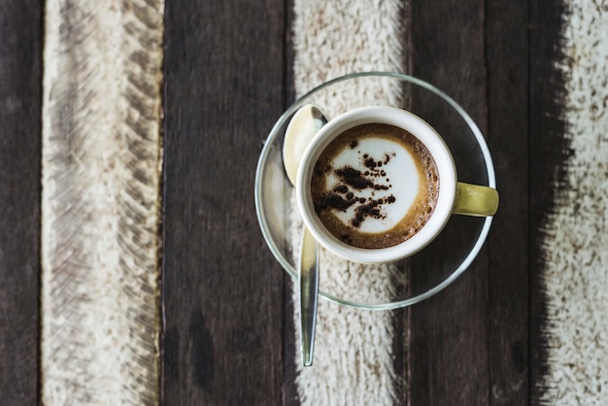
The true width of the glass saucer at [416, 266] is 13 centimeters.
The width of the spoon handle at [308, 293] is 1 centimeter.
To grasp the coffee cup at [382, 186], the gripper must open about 8 centimeters.
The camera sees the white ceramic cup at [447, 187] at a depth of 51 centimeters.
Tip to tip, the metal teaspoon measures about 14 centimeters.
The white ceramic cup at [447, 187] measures 8 centimeters across.
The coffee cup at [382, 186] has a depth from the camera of 53 centimeters.
